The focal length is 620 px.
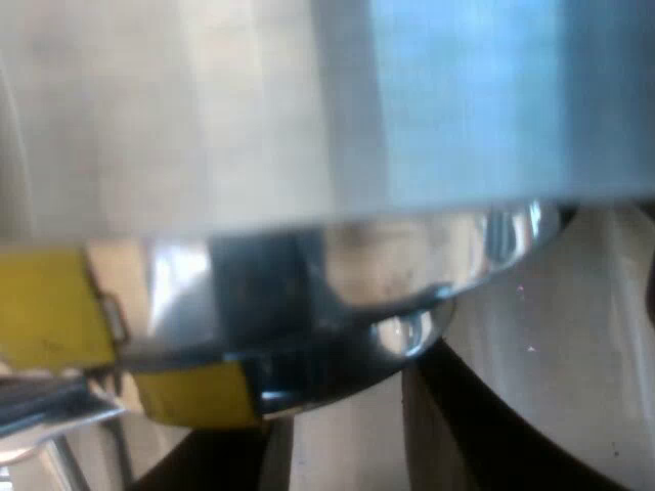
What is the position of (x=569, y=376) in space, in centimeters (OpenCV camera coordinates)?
(6.1, 3.2, 16.6)

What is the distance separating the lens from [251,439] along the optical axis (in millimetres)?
78

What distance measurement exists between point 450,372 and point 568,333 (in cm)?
8.9

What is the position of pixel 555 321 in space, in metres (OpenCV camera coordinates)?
(0.057, 0.017, 0.163)

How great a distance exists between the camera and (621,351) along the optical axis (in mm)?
164

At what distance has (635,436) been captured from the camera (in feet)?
0.550

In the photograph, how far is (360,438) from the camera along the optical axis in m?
0.168

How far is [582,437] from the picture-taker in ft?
0.553

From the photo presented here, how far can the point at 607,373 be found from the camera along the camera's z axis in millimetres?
165

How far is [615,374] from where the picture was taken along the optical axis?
6.51 inches

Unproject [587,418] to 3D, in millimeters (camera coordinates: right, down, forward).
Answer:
(67, 43, 167)

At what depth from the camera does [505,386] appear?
16.7cm

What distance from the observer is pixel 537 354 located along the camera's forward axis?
0.540ft
